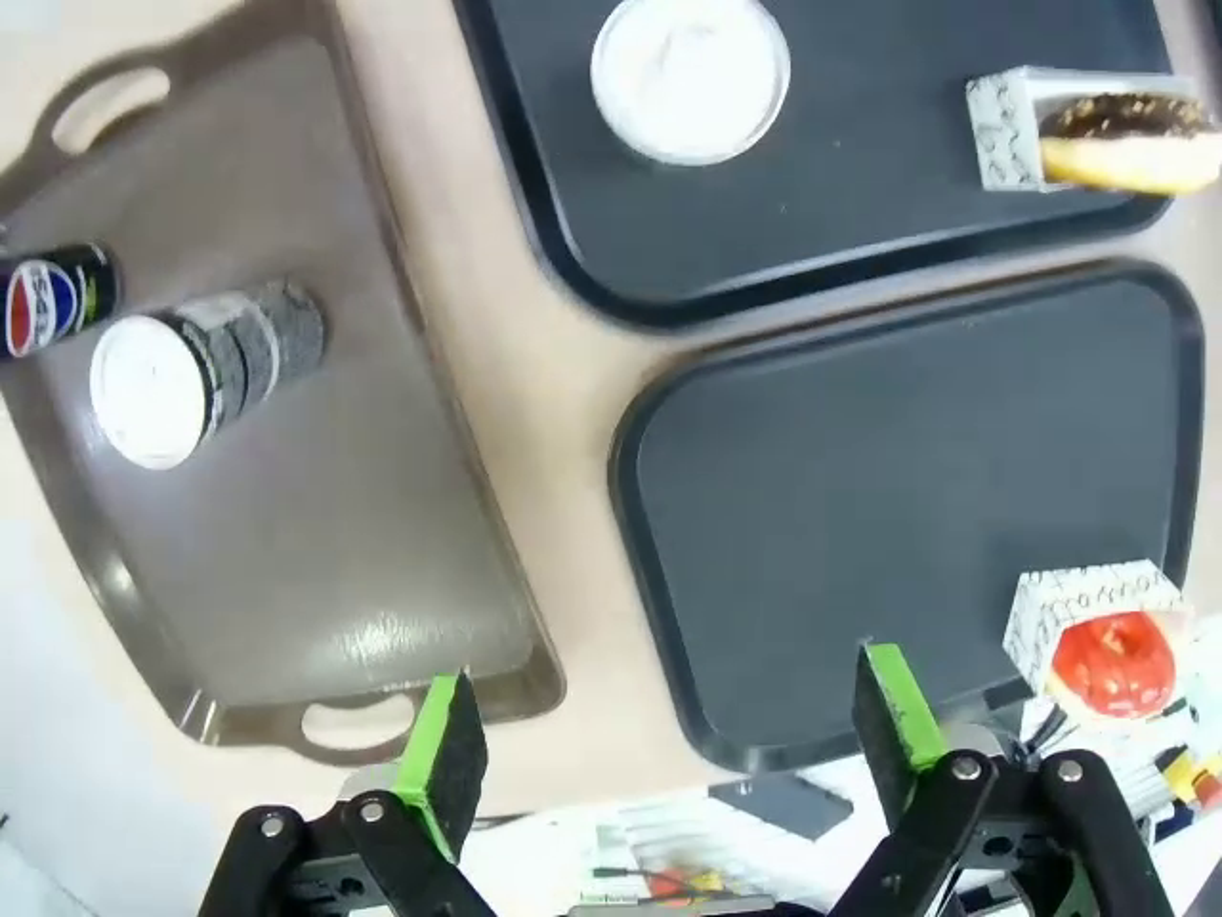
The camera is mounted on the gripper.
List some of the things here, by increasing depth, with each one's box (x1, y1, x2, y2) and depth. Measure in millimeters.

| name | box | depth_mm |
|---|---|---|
| white-lidded paper cup | [590, 0, 790, 166] | 160 |
| white-lidded paper cup | [90, 281, 325, 470] | 193 |
| white patterned paper box | [966, 67, 1197, 193] | 225 |
| pepsi can | [0, 245, 120, 359] | 238 |
| black tray | [454, 0, 1169, 329] | 267 |
| white patterned paper box | [1004, 560, 1191, 695] | 319 |
| black tray | [611, 264, 1203, 770] | 332 |
| brown metal tray | [0, 0, 563, 766] | 347 |

